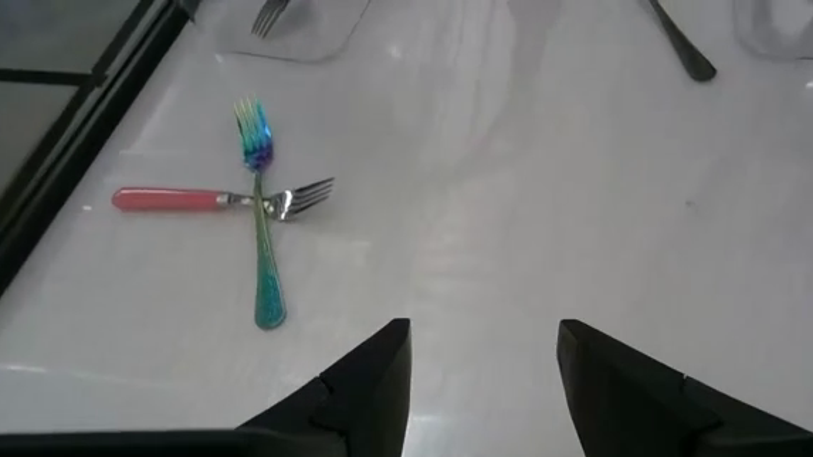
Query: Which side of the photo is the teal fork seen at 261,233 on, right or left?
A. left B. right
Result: A
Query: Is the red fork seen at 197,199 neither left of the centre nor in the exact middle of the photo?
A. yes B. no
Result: B
